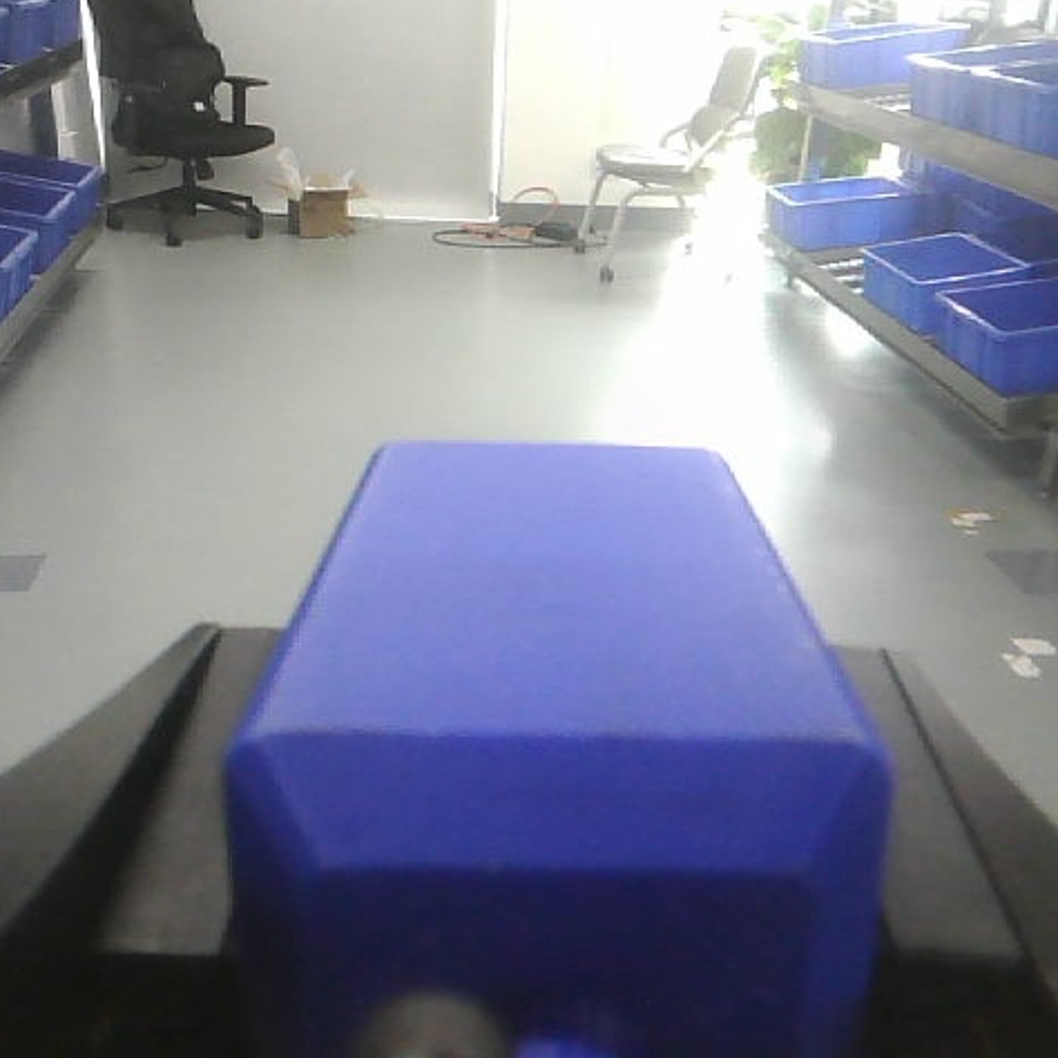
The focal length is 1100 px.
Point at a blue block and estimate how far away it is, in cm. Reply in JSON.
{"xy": [554, 766], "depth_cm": 7.1}
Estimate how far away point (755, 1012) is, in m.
0.068
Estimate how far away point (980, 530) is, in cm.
230.8
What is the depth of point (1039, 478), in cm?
245.7
